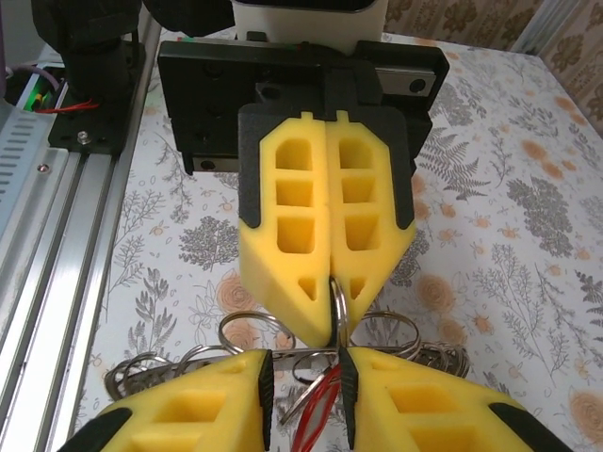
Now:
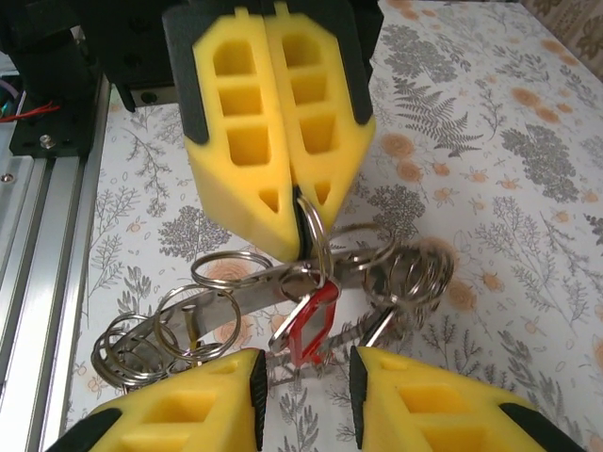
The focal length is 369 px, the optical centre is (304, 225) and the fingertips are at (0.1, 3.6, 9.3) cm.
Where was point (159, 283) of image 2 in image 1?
[176, 288]
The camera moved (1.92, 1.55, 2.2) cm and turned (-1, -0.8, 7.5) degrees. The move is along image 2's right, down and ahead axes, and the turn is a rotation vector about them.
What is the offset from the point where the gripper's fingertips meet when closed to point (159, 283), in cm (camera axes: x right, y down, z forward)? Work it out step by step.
Same point in image 1: (176, 288)
Lens distortion: small
Corrected for the turn = (176, 288) rotated by (1, 0.8, -7.5) degrees = (191, 297)
Parallax in x = 191 - 159 = 32 px
Pixels from centre = 191 - 304 = -113 px
Depth = (focal length * move right - pixels from centre * move ahead) / parallax = (369 * 1.92 - (-113) * 2.2) / 32 = (708.48 - (-248.6)) / 32 = 957.08 / 32 = 29.9 cm
Right of the camera = (x - centre x) * depth / focal length = (159 - 304) * 29.9 / 369 = -11.7 cm
Down from the camera = (y - centre y) * depth / focal length = (283 - 225) * 29.9 / 369 = 4.7 cm
From the fingertips = (right, down, depth) - fingertips = (-11.7, 4.7, 29.9) - (0.1, 3.6, 9.3) = (-11.8, 1.1, 20.6) cm
Would closing now pinch that exact spot? no
